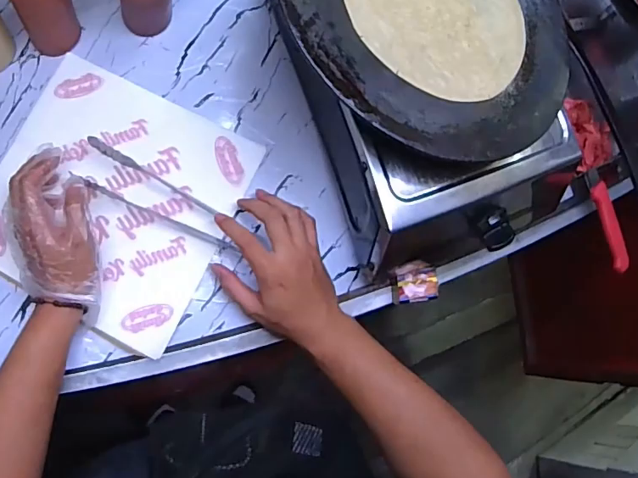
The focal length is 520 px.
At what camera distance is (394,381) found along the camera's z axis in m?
0.487

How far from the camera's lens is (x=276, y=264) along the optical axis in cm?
48.9

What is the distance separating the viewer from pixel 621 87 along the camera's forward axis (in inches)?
27.82

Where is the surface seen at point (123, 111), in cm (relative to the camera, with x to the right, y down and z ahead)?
(-21.0, -13.8, 52.3)

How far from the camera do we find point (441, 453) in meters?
0.428

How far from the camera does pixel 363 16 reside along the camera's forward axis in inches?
17.79

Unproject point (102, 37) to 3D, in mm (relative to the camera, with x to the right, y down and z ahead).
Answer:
(-242, -230, 526)

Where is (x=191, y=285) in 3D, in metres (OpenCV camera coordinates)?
(-0.128, 0.049, 0.522)

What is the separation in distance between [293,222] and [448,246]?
0.171 metres

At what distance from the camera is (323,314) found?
19.92 inches

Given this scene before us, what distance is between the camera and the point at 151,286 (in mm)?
512

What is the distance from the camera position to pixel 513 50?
50.2 cm

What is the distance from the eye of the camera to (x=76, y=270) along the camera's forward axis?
0.431m
